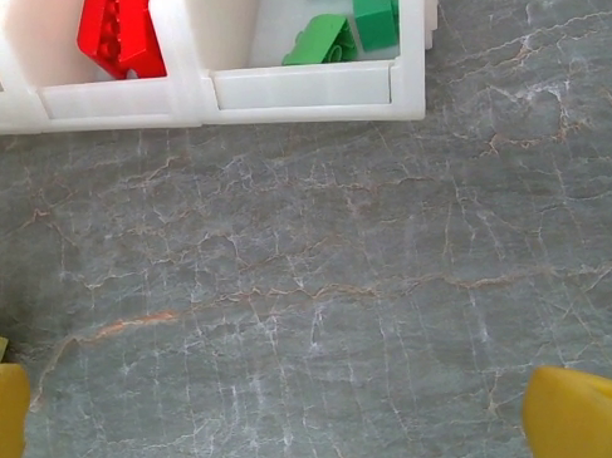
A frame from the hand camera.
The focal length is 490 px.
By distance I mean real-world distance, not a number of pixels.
Question: Any idea how far point (333,20) is from point (424,137)?
Answer: 0.077 metres

Question: How much more distant from the viewpoint is point (424,137) than point (546,449)?
Answer: 0.165 metres

Question: Which has the lower depth value, point (611,281) or point (333,20)?
Answer: Point (611,281)

Question: how far between point (557,161) and point (78,182)
Answer: 0.284 metres

Question: Could you estimate how far point (78,182) is from the camera?
Answer: 0.320 metres

